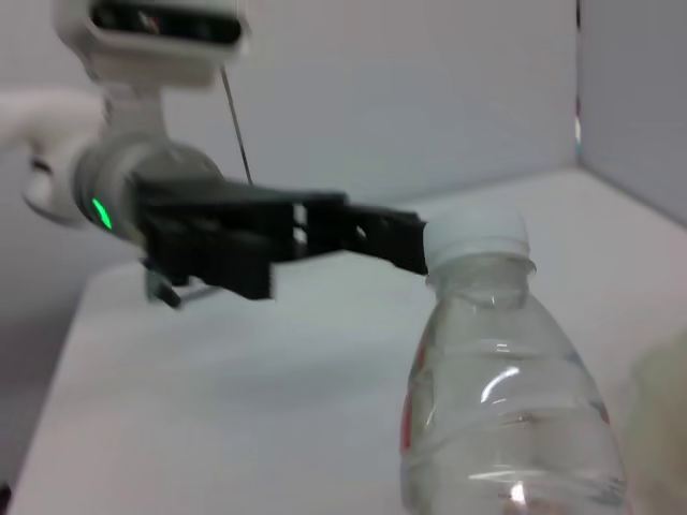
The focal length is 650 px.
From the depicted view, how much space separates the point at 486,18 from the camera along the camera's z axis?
72.7 cm

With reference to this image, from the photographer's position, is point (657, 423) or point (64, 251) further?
point (64, 251)

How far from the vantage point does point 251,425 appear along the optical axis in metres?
0.466

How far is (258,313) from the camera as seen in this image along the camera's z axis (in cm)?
60.6

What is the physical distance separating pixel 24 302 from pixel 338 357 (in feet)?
1.452

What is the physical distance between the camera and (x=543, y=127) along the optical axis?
0.795 meters

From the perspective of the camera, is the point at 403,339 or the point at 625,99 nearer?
the point at 403,339

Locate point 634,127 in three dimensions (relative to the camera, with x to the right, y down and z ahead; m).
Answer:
(0.297, -0.138, 0.686)

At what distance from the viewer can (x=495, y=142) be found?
79.4cm

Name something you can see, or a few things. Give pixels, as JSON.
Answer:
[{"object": "bottle", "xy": [505, 377]}]

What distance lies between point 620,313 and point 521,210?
22.7 cm

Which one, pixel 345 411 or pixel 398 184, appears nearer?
pixel 345 411

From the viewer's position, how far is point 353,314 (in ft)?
1.901

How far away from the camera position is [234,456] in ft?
1.444

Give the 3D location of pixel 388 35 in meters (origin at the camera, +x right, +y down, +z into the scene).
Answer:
(0.041, -0.245, 0.717)

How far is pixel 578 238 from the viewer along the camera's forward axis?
64.8cm

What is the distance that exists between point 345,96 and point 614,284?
14.10 inches

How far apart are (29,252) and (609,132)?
2.191ft
